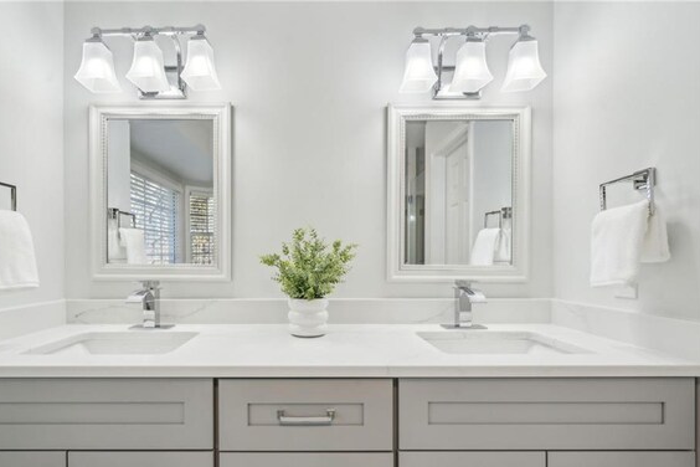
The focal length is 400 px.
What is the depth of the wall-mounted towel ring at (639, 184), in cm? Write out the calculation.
Edges: (598, 190), (654, 190)
Real size: about 15.7 cm
Size in the image = 654 - 598 = 56 px
Depth = focal length * real size / size in the image = 400 * 15.7 / 56 = 112.1 cm
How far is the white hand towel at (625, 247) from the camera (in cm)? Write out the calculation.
Edges: (629, 204), (629, 284)
Real size: about 21.7 cm
Size in the image = 284 - 204 = 80 px
Depth = focal length * real size / size in the image = 400 * 21.7 / 80 = 108.5 cm
